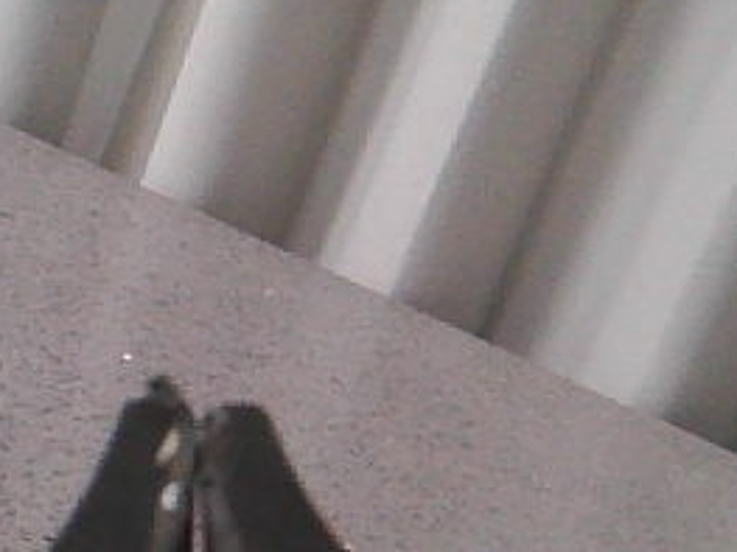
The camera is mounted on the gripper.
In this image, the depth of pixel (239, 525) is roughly 3.7 inches.
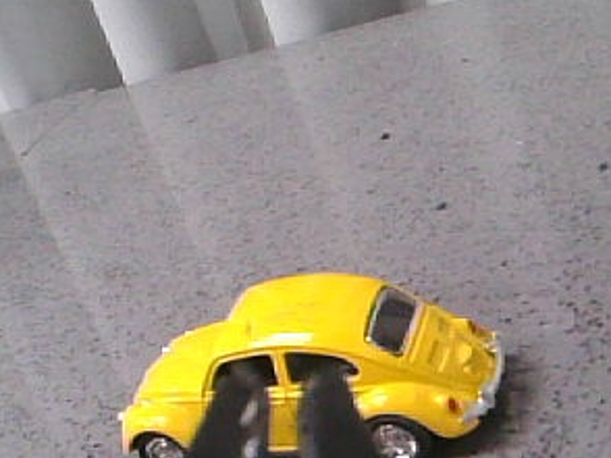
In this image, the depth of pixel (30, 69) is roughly 30.0 inches.
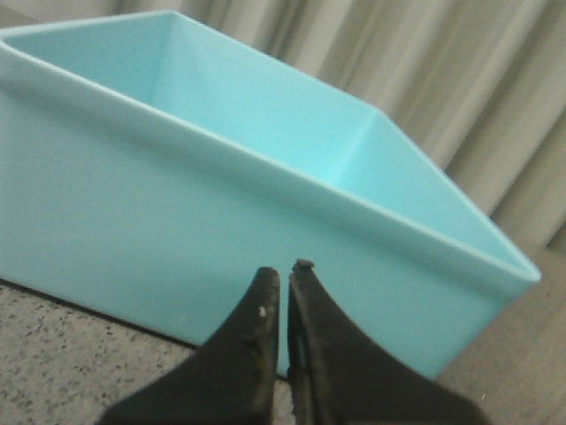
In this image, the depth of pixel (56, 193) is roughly 6.7 inches.
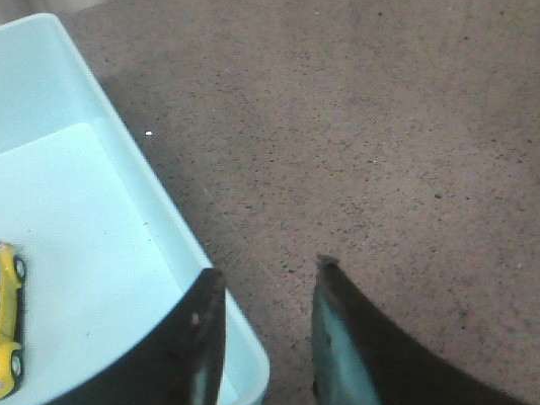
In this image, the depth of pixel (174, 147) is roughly 16.1 inches.
